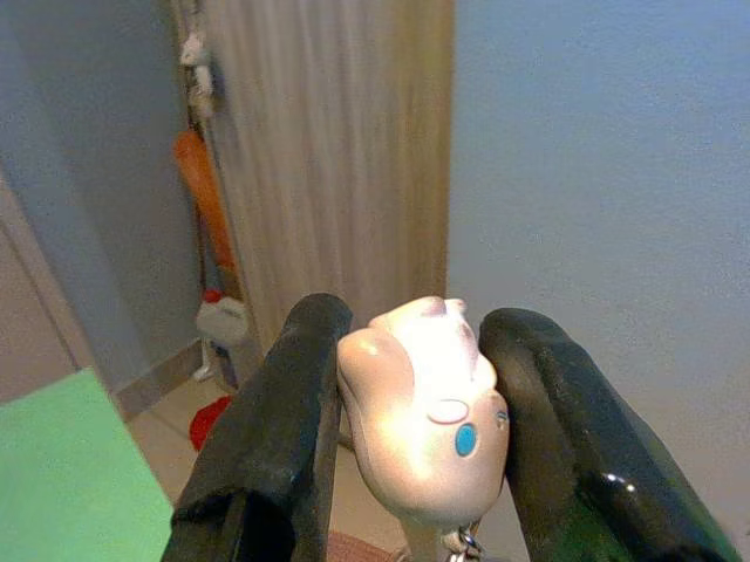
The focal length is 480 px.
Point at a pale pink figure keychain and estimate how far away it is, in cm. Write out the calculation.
Pixel: (421, 411)
Endpoints: (392, 310), (461, 526)
Size in the image = √((461 − 392)² + (526 − 310)²) = 227 px
Real size ≈ 3.8 cm
Distance = focal length × real size / size in the image = 480 × 3.8 / 227 = 8.0 cm
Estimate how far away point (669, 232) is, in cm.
29.2
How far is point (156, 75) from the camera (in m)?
0.91
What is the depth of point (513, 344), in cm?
7.9
